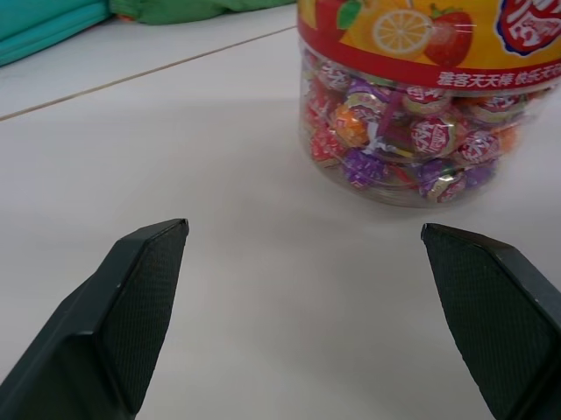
The jar located at 412,105 — depth? Tell me briefly. Somewhere near 147 millimetres.
Tell me how far into the scene point 356,41 sits, measured from the camera. Tell me briefly. Around 135 millimetres.
What is the distance between the camera and point 378,208? Tell me briefly. Roughly 202 millimetres.
Point 110,389 — depth? Answer in a sentence. It's about 61 millimetres away.
For this image, is the camera closer to point 458,198 or not, when compared with point 480,109? no
More than 400 millimetres between the camera and point 395,199? no
